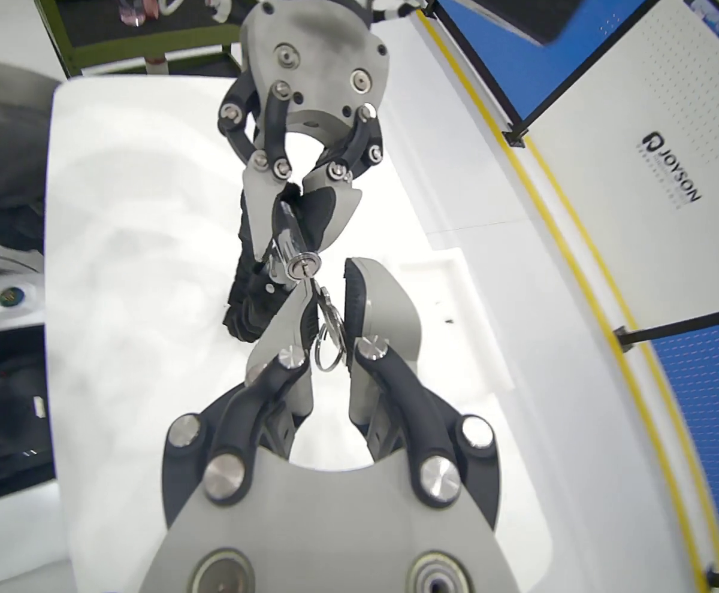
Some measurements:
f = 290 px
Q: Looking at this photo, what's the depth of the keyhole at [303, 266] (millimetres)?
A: 149 mm
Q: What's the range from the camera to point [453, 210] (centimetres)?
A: 156.7 cm
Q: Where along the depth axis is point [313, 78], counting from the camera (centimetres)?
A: 12.9 cm
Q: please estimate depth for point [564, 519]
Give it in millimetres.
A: 1224 mm
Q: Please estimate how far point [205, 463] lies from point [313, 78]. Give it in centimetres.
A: 15.9 cm
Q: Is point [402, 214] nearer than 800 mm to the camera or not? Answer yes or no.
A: Yes
